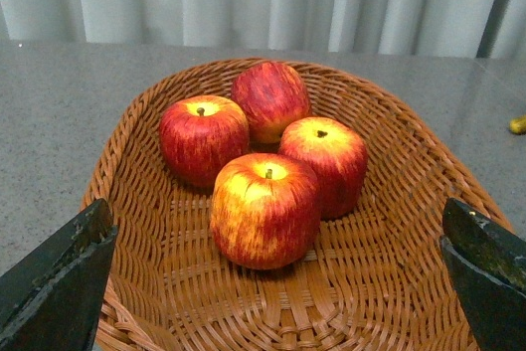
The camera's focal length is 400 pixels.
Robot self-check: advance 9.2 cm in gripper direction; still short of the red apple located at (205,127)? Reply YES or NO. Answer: YES.
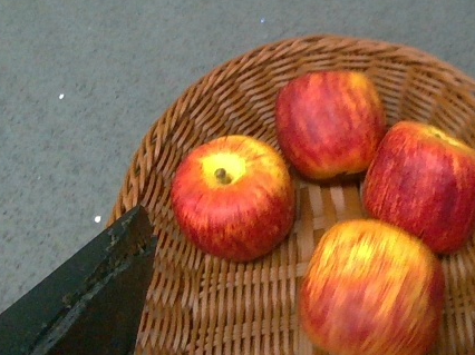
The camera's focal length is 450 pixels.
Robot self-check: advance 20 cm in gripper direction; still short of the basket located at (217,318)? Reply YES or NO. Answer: NO.
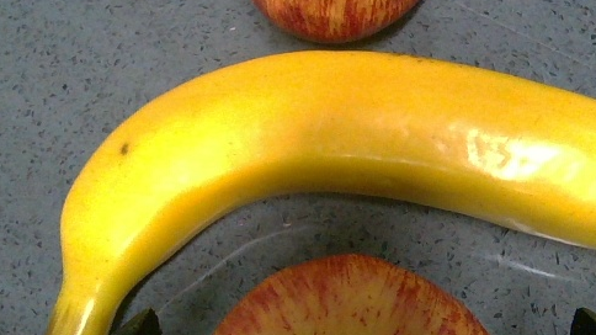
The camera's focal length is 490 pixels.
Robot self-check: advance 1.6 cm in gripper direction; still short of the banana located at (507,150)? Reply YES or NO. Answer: YES.
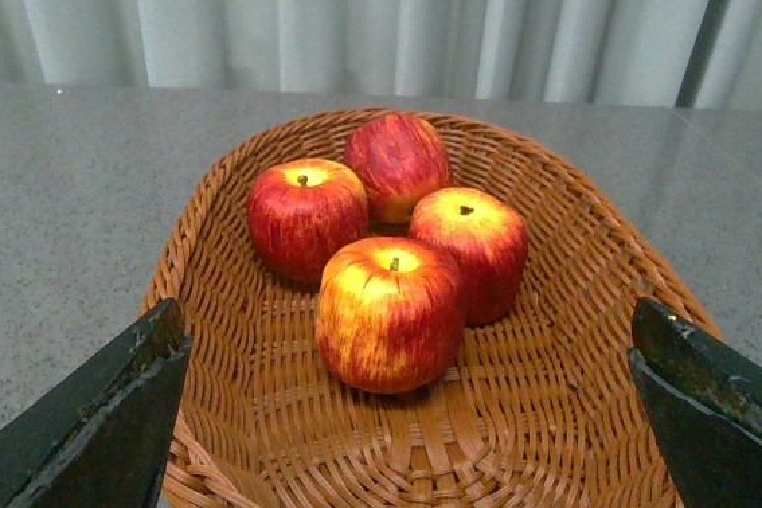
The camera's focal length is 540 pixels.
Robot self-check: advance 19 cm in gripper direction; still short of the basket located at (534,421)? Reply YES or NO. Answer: NO.
